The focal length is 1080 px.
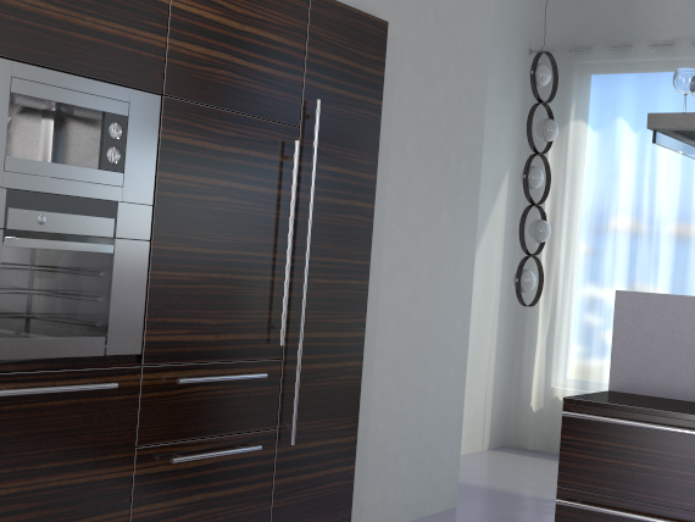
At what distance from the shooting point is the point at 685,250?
752 cm

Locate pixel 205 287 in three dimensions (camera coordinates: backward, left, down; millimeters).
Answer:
(-4291, 552, 102)

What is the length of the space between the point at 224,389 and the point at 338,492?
98 cm

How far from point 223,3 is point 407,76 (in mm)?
1408

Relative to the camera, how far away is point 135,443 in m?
4.06

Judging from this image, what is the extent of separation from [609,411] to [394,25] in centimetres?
223

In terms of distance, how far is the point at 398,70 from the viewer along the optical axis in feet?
17.6

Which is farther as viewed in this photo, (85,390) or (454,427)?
(454,427)

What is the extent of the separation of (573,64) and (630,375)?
4.01 metres

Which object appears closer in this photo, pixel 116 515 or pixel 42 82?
pixel 42 82

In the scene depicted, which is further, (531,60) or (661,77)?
(531,60)

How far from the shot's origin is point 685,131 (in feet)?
15.7

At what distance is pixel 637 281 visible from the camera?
7713 millimetres

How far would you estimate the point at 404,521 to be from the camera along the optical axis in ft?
18.6

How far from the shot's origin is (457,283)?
596cm

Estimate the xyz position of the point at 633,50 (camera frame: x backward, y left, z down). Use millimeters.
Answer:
(-7787, -2097, -1545)

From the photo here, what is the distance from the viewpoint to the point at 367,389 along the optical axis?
5.32 meters

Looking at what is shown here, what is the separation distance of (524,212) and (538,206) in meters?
0.19

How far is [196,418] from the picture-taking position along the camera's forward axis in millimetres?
4300

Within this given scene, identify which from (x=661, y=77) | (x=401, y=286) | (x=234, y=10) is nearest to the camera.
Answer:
(x=234, y=10)

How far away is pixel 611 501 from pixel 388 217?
1.86 meters

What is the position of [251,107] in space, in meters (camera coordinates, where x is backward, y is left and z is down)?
(-4.44, 0.39, -0.62)

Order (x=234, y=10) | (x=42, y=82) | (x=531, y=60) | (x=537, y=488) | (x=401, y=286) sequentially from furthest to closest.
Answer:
(x=531, y=60)
(x=537, y=488)
(x=401, y=286)
(x=234, y=10)
(x=42, y=82)
